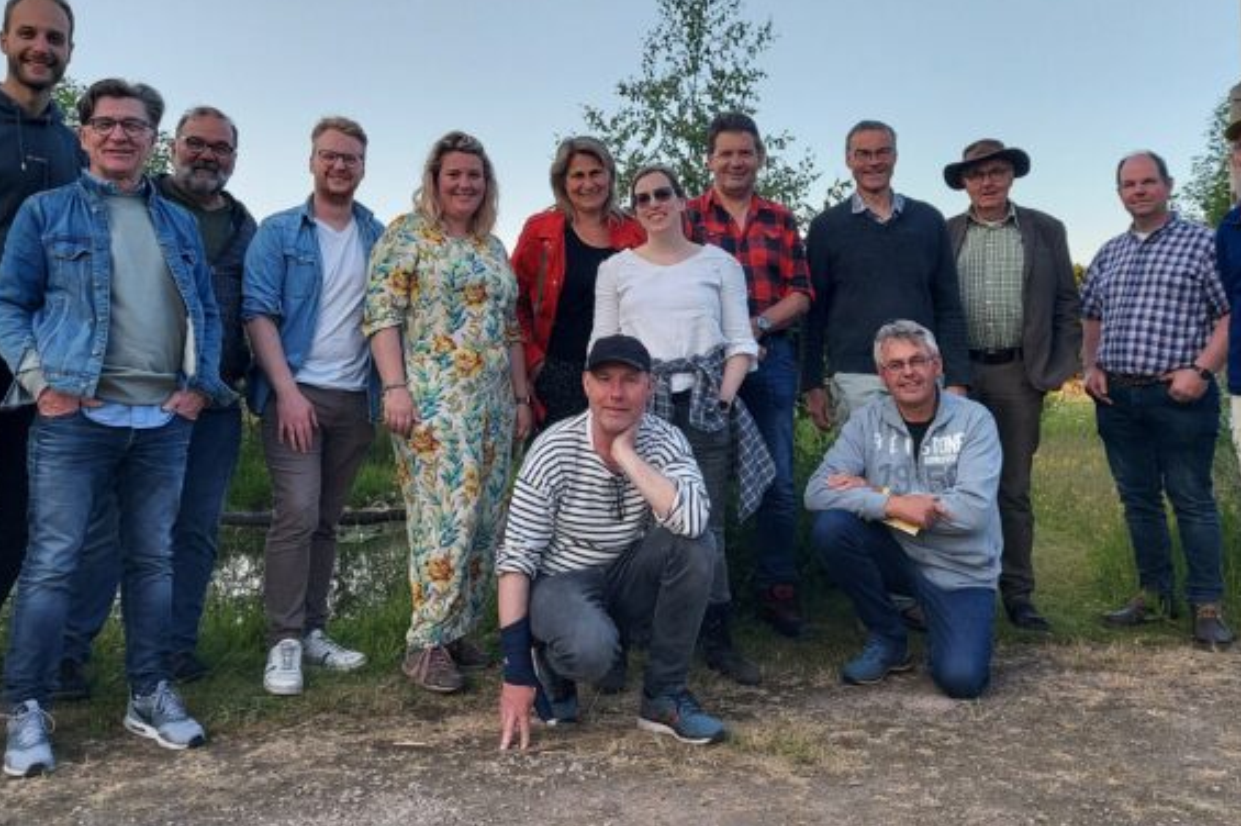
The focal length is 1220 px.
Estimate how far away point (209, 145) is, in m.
3.605
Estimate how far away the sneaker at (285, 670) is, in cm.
380.2
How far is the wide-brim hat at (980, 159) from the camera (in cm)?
447.0
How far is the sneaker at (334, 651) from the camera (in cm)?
401.2
